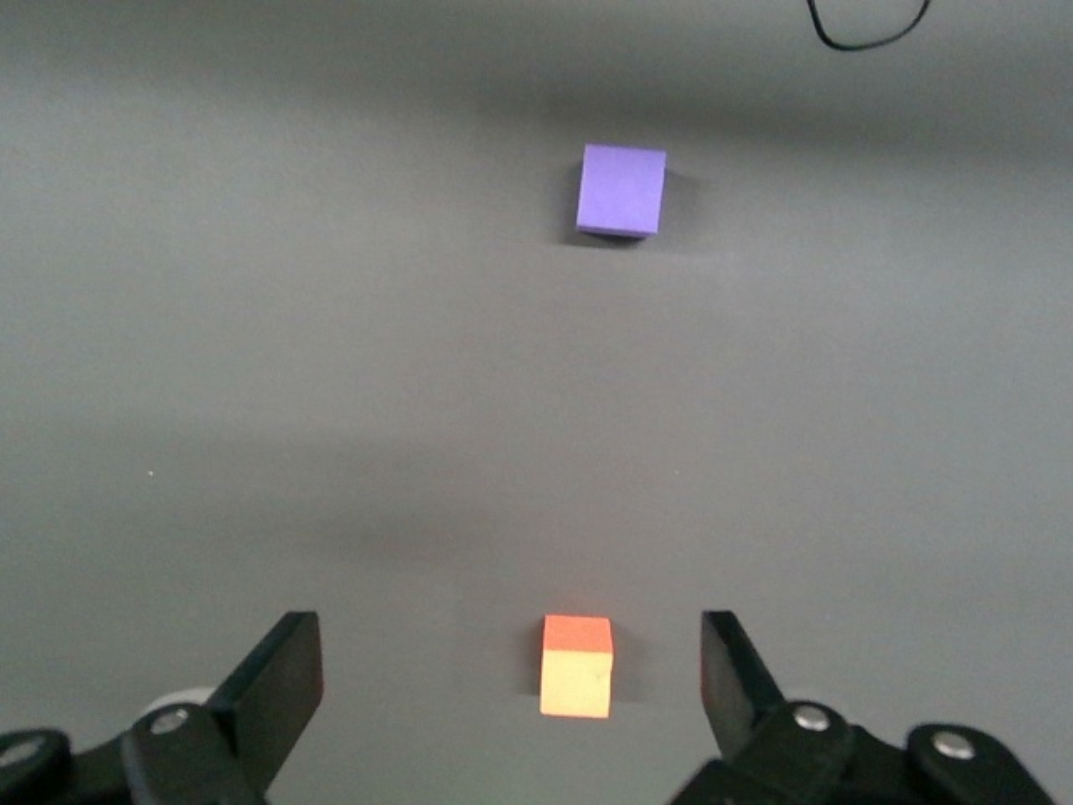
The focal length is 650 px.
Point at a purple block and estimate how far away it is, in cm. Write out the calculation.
Pixel: (621, 200)
Edges: (616, 234), (625, 149)
Size in pixels = sqrt((625 - 616)^2 + (234 - 149)^2) = 85 px
Actual size ≈ 6.3 cm
Distance = focal length * actual size / size in pixels = 650 * 6.3 / 85 = 48.2 cm
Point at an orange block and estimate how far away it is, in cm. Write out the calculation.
Pixel: (579, 653)
Edges: (574, 717), (579, 618)
Size in pixels = sqrt((579 - 574)^2 + (717 - 618)^2) = 99 px
Actual size ≈ 8.4 cm
Distance = focal length * actual size / size in pixels = 650 * 8.4 / 99 = 55.2 cm
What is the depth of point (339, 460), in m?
0.598
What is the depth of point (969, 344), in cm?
56.2
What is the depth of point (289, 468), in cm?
60.1
